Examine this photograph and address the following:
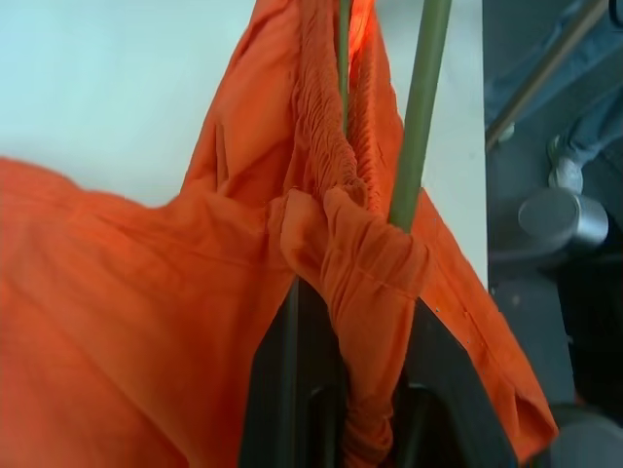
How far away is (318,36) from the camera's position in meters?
0.109

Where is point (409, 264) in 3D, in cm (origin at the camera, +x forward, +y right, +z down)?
(5.8, 1.5, 0.4)

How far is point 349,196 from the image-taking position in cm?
7.2

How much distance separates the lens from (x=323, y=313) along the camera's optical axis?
67mm

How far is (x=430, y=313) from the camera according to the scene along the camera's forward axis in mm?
66

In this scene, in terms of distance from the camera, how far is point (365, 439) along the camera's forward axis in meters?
0.059

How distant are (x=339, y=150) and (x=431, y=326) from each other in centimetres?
4.1

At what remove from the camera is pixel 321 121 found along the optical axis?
9.3cm

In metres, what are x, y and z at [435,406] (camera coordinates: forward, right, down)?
(0.056, 0.018, 0.025)

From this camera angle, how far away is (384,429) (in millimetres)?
60

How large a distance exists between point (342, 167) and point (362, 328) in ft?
0.111

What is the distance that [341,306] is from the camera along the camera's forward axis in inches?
2.49

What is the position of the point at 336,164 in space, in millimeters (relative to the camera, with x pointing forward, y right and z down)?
(82, 5, -15)

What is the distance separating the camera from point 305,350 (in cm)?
6.1

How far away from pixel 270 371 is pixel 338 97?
0.219ft

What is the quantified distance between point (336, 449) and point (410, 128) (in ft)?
0.175
